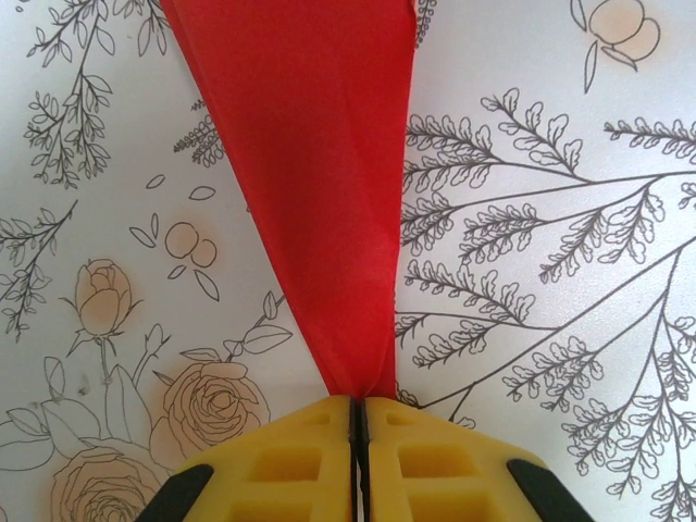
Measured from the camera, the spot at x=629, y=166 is 3.2 inches away.
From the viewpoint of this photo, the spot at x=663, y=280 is 3.2 inches away.
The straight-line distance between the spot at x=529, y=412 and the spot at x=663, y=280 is 1.5 inches.
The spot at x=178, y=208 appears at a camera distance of 3.9 inches.
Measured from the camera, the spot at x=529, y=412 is 3.5 inches away.
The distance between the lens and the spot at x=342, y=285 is 3.6 inches.
